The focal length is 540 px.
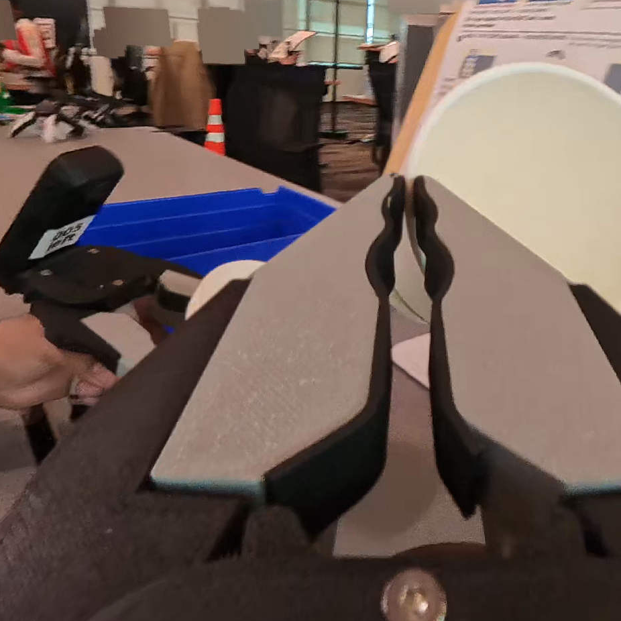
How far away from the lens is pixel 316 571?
2.24 inches

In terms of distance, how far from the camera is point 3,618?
64mm

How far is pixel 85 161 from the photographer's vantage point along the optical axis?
0.364 meters

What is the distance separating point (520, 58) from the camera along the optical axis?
1.333 ft

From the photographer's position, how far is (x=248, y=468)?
7.1 centimetres

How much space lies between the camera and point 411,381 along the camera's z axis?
0.515 metres

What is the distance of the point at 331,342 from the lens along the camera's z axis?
0.085 metres

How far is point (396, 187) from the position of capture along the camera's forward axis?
120mm

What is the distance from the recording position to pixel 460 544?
13.87 inches
